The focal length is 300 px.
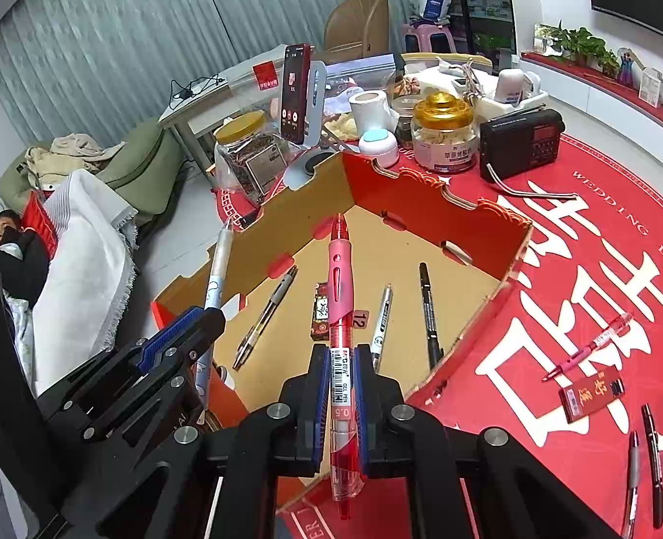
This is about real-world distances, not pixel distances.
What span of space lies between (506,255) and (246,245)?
27.5 cm

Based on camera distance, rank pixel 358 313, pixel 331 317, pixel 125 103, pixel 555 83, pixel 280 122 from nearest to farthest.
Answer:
1. pixel 331 317
2. pixel 358 313
3. pixel 280 122
4. pixel 555 83
5. pixel 125 103

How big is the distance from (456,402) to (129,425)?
0.772 ft

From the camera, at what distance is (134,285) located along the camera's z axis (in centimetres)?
123.9

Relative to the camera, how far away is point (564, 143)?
0.389 m

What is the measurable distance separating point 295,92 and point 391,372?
398mm

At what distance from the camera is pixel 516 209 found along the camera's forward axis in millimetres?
331

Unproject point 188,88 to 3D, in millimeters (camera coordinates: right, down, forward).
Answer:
(-740, -926, 1208)

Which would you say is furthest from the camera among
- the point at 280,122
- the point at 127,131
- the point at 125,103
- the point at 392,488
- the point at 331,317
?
the point at 127,131

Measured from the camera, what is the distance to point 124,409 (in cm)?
9.5

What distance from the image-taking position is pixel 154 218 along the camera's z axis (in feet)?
4.602

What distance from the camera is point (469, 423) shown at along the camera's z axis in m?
0.206

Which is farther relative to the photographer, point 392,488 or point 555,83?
point 555,83

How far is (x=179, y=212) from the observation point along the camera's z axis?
1.530 m

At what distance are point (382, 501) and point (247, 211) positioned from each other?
0.599m

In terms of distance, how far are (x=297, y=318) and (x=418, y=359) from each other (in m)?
0.137

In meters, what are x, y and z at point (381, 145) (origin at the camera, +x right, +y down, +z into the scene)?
(0.074, -0.189, 0.426)

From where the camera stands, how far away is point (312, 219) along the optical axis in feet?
1.239

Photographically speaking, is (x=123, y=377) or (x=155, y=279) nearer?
(x=123, y=377)

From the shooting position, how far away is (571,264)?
0.259m

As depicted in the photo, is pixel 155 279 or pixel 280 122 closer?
pixel 280 122

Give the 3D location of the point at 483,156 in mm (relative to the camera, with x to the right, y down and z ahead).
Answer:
(204, -154, 348)

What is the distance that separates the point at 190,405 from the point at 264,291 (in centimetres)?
25.3
